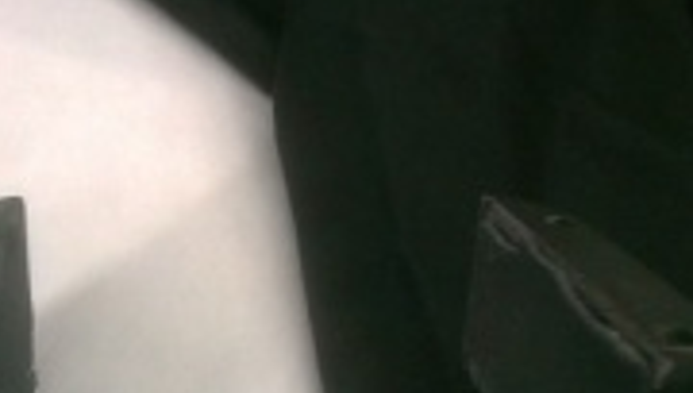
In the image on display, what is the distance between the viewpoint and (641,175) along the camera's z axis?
172mm

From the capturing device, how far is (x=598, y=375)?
0.077m

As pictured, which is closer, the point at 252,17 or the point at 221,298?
the point at 221,298

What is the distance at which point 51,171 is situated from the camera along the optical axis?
13.1 cm

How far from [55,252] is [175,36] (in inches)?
2.06

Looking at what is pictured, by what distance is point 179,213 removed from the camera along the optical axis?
13.8 centimetres

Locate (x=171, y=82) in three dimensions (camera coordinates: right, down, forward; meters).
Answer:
(-0.032, -0.021, 0.151)

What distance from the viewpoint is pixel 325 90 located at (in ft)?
0.477

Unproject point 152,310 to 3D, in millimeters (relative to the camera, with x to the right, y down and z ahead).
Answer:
(-30, 18, 127)

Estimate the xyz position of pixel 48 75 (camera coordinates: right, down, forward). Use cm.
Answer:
(-5.2, -2.1, 13.9)

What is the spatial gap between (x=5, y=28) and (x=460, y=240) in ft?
0.279

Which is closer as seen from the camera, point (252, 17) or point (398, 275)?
point (398, 275)

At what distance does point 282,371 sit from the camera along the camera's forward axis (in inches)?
5.22

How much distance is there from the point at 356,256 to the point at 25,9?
74mm

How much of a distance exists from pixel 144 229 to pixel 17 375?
0.051 meters

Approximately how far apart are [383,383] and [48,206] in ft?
0.190

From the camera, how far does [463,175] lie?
14.6 centimetres

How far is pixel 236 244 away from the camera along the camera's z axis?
0.140m

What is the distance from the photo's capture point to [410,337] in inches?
4.85

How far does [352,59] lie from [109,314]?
0.200ft
